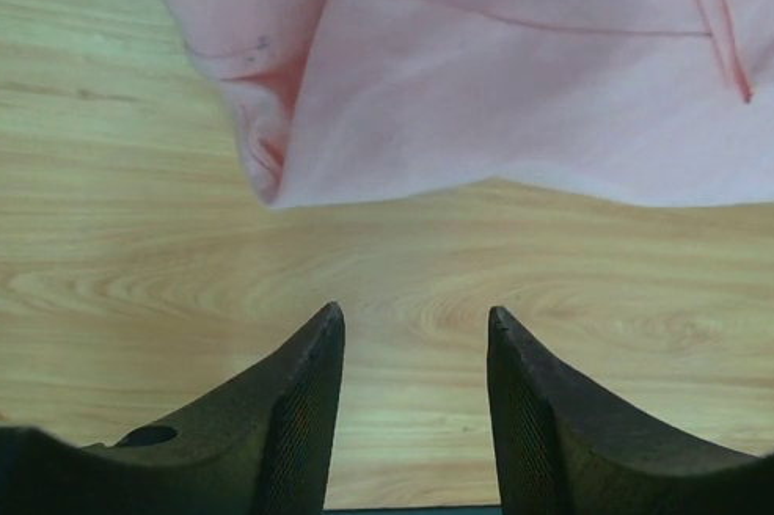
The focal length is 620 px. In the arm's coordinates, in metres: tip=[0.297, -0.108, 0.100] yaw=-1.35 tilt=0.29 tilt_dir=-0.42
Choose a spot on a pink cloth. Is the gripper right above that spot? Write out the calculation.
Pink cloth: at (636, 29)
Spot straight below the gripper: (378, 170)
Error right in the image ≈ 0.090 m
Error up in the image ≈ 0.040 m
Image right, in the arm's axes = (cos(yaw), sin(yaw)) = (cos(-1.35), sin(-1.35)) = (0.219, -0.976)
Image up, in the arm's axes = (-sin(yaw), cos(yaw)) = (0.976, 0.219)
Move = error right × image right + error up × image up = 0.090 × (0.219, -0.976) + 0.040 × (0.976, 0.219) = (0.059, -0.079) m
Target = tip + move = (0.297, -0.108) + (0.059, -0.079) = (0.356, -0.187) m
Distance to move = √(0.059² + (-0.079)²) = 0.099 m
Lined up (within 0.02 m)? 0.099 ≥ 0.02, so no
